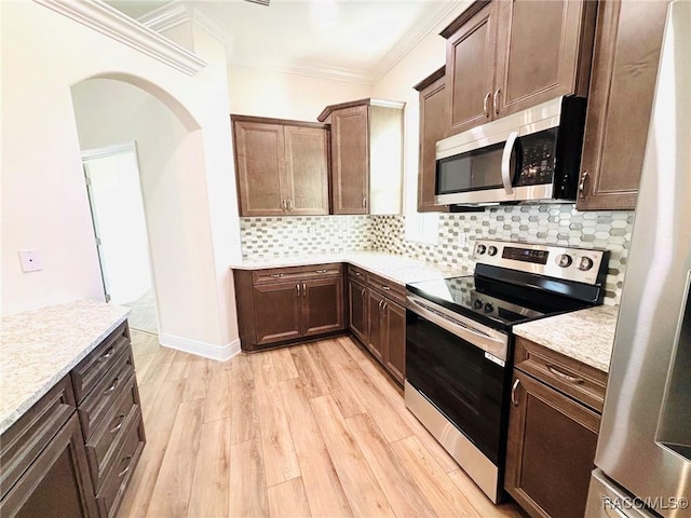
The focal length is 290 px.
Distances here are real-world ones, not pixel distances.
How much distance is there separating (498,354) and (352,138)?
2.44m

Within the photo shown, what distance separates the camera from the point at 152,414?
2115mm

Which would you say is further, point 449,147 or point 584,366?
point 449,147

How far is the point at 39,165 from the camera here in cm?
153

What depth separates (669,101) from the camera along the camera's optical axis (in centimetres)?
63

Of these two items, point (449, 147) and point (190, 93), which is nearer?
point (449, 147)

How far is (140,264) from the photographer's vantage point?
5062 millimetres

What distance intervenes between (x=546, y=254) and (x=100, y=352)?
7.36ft

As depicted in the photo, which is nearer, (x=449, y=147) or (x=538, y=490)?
(x=538, y=490)

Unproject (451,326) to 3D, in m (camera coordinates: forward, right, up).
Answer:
(1.53, 0.56, -0.35)

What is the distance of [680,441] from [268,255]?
3.18 m

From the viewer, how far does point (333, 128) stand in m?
3.03

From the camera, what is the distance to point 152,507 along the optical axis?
144 cm

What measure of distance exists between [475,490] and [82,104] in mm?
4622

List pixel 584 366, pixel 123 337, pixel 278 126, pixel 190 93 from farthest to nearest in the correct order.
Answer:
pixel 278 126 → pixel 190 93 → pixel 123 337 → pixel 584 366

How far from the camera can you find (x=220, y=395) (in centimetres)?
232

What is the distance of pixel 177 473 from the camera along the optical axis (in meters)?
1.63

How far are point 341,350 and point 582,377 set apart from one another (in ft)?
7.38

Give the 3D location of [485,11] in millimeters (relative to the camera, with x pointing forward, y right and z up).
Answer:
(1558, 745, 1321)

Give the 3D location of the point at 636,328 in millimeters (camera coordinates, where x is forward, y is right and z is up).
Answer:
(716, 713, -171)

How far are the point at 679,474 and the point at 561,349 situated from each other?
393 millimetres

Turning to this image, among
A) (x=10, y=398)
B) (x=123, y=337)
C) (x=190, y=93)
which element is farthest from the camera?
(x=190, y=93)

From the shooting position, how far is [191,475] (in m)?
1.61
